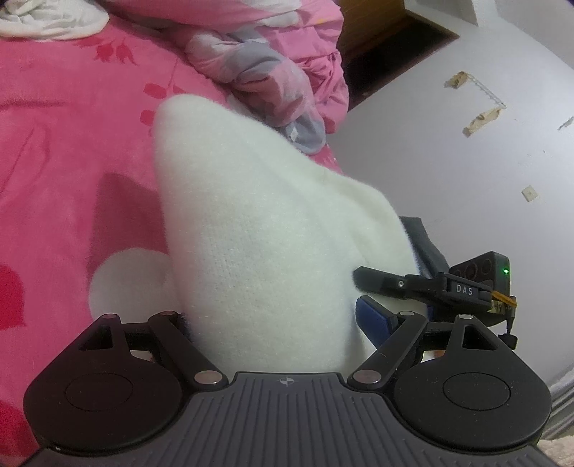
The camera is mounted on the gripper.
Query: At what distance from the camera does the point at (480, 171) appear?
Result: Approx. 1334mm.
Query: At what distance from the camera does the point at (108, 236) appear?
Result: Approx. 175mm.
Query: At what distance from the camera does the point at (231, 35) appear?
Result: Approx. 487mm.
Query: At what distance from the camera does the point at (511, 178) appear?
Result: Approx. 1196mm.
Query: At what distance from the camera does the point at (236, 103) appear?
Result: Approx. 558mm.
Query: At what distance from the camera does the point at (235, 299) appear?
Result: Approx. 107mm.
